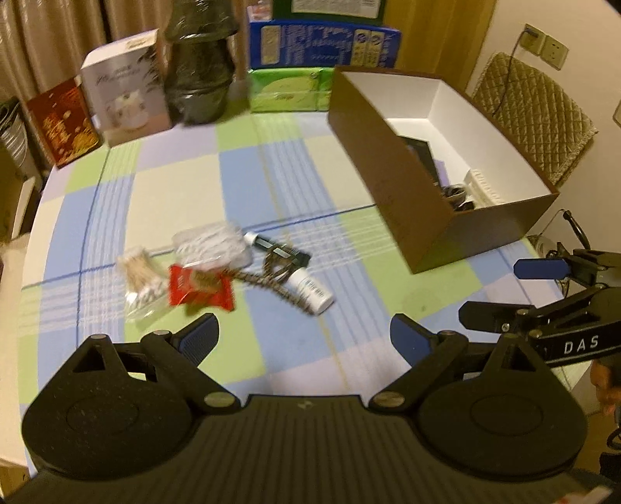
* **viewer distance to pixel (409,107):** 521 millimetres.
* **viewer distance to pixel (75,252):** 314 millimetres.
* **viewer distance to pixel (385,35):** 408 millimetres.
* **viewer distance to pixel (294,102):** 504 millimetres.
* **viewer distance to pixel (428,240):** 292 millimetres.
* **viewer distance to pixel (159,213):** 364 millimetres.
